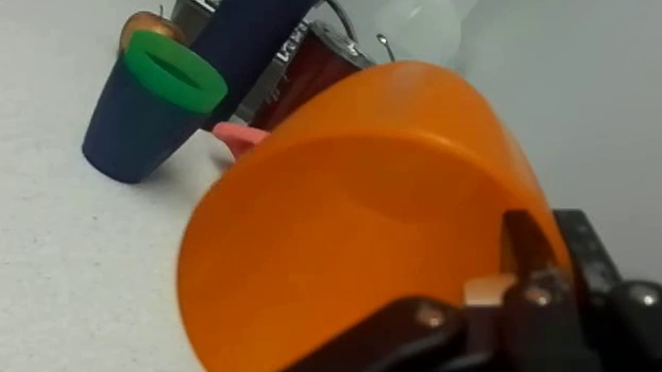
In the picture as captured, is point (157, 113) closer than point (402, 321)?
No

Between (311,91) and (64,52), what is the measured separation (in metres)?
0.24

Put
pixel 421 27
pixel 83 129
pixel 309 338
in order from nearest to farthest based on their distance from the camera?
1. pixel 309 338
2. pixel 83 129
3. pixel 421 27

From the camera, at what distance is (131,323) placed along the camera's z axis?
1.449ft

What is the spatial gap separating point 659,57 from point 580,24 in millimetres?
253

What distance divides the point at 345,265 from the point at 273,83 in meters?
0.68

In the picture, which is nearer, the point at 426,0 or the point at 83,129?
the point at 83,129

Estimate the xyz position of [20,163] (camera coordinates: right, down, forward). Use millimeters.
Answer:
(-195, -15, 512)

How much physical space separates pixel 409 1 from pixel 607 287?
1415mm

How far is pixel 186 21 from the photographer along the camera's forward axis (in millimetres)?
1048

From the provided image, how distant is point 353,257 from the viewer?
0.20 metres

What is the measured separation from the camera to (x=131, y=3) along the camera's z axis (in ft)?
3.10

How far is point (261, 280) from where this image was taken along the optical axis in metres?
0.19

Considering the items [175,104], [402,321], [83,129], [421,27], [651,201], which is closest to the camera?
[402,321]

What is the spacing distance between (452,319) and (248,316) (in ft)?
0.25

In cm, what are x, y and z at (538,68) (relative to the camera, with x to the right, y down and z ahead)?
(33.7, -19.1, 124.0)

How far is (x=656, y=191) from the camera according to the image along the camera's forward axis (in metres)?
0.82

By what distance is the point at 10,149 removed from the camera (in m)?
0.52

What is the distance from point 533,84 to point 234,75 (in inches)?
24.48

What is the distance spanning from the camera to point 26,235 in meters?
0.46

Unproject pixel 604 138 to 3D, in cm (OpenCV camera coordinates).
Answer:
(34.8, -6.0, 96.7)

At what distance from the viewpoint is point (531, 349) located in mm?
105

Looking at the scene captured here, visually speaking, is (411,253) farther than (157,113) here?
No
